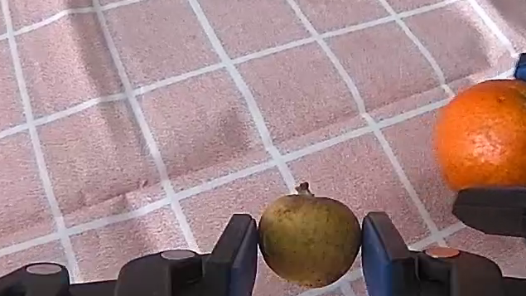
### Width of the yellow-green fruit seen at column 310, row 236 greater than 1 cm?
[A] No
[B] Yes
B

### The pink checked cloth seen at column 70, row 16 is how far from the camera?
[A] 23.7 cm
[B] 15.2 cm
[C] 9.7 cm
[D] 6.2 cm
A

### What's the depth of the yellow-green fruit seen at column 310, row 236 in this frame?
[A] 96.3 cm
[B] 14.9 cm
[C] 51.7 cm
[D] 27.8 cm
B

